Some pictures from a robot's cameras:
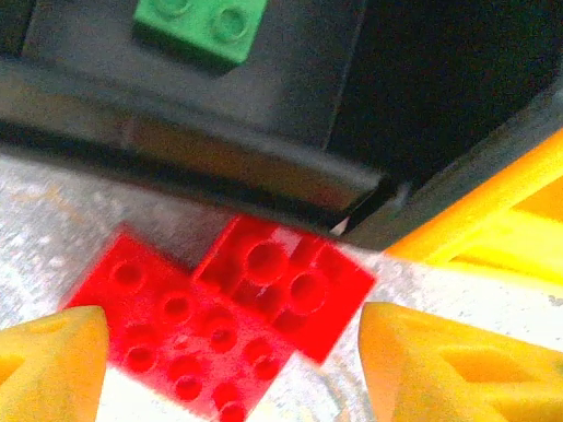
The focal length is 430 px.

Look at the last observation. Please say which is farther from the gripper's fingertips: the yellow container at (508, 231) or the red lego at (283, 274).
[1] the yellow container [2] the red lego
1
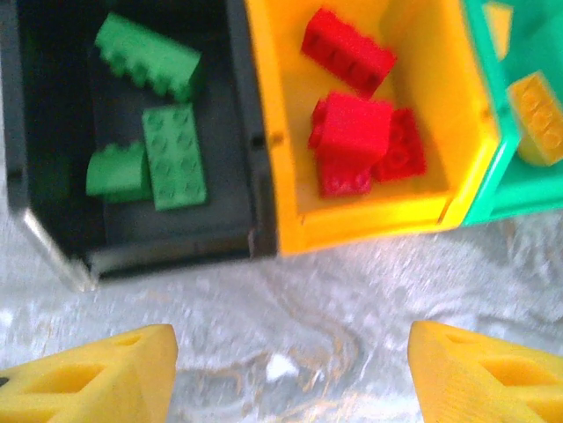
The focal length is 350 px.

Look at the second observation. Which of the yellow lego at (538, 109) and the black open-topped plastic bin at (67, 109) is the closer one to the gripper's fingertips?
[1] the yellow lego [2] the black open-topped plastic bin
2
